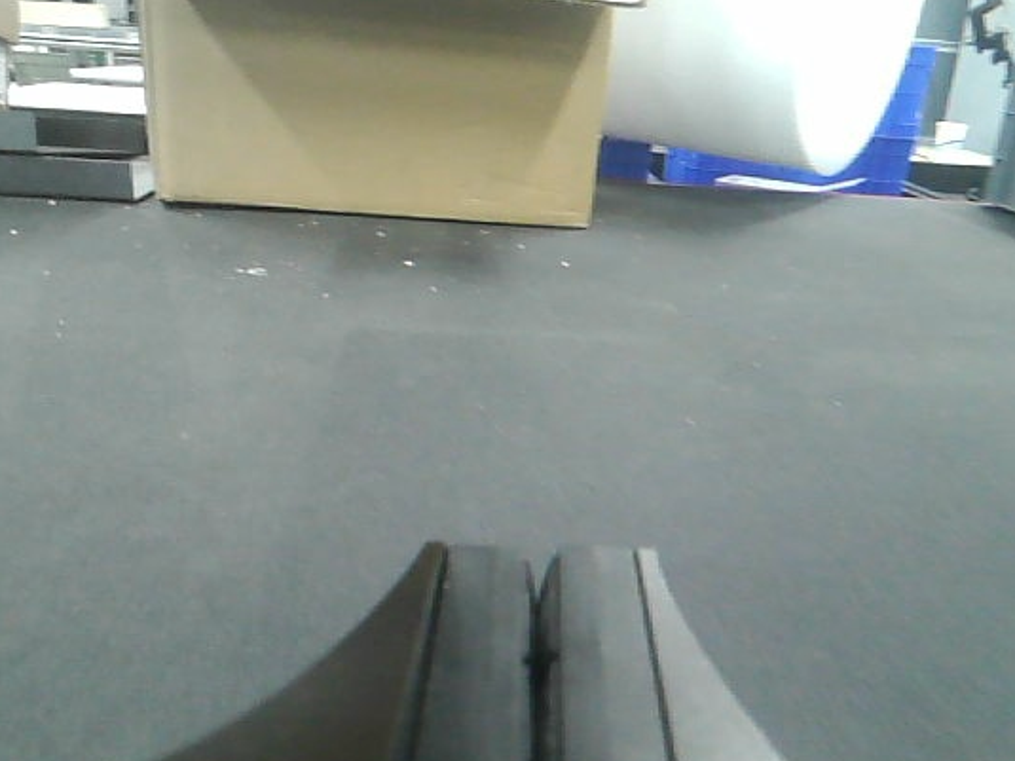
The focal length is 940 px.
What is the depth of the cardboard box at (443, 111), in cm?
89.8
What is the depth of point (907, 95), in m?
1.547
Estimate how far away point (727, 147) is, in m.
1.163
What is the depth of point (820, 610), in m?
0.369
